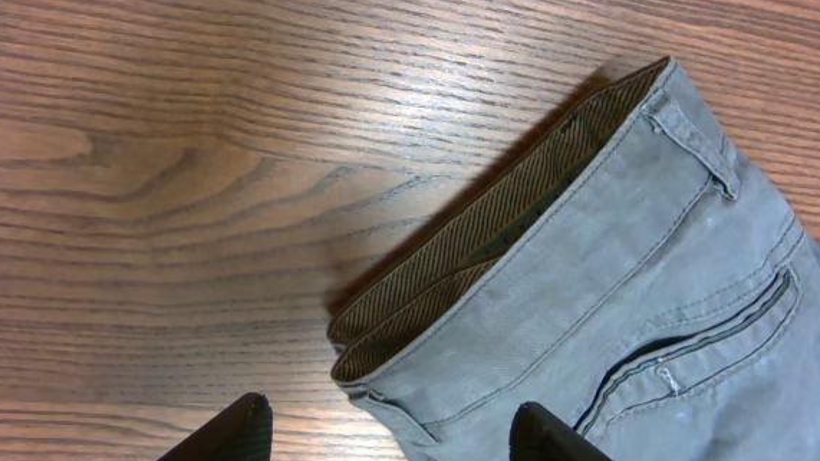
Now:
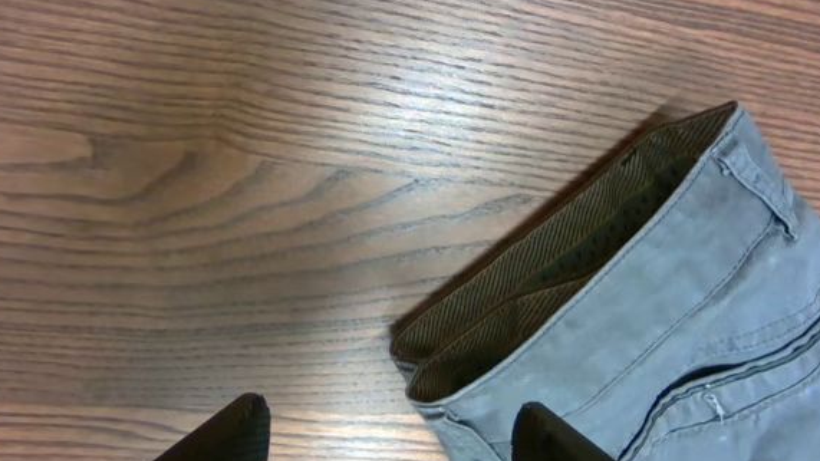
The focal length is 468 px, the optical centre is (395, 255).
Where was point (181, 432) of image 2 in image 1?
[182, 430]
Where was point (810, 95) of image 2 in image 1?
[812, 92]
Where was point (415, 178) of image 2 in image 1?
[416, 175]
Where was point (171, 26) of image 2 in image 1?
[172, 22]
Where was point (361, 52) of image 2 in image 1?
[361, 48]
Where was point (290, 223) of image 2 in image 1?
[291, 220]
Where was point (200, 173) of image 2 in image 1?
[200, 169]
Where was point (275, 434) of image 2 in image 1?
[276, 432]
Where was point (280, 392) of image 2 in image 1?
[281, 389]
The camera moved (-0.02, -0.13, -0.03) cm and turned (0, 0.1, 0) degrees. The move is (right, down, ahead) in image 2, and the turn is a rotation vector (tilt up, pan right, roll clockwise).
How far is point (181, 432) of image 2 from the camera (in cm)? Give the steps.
Match in image 1: (182, 430)
Lens distortion: small
With the camera's turn undone = (182, 430) rotated by (0, -0.1, 0) degrees = (181, 430)
Disparity in y = 430 - 432 = -2 px, too small to triangulate
Estimated depth ≈ 22.3 cm
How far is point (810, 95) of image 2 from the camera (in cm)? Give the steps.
Match in image 1: (812, 92)
Lens distortion: small
With the camera's turn undone = (812, 92) rotated by (0, -0.1, 0) degrees = (811, 92)
Disparity in y = 92 - 95 = -3 px, too small to triangulate
Estimated depth ≈ 22.0 cm
